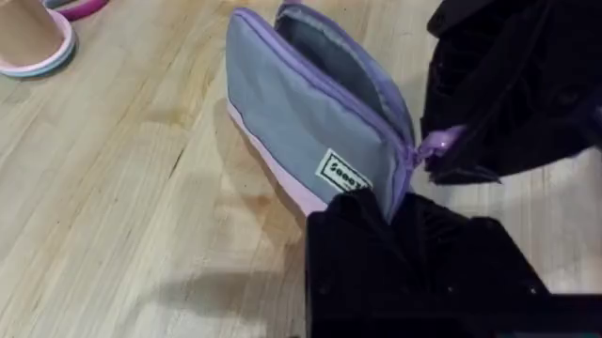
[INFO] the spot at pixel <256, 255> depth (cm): 28
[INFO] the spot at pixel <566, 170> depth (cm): 34
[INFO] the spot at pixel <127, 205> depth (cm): 29
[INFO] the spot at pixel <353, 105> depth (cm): 19
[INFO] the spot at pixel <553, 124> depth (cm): 10
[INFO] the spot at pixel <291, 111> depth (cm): 21
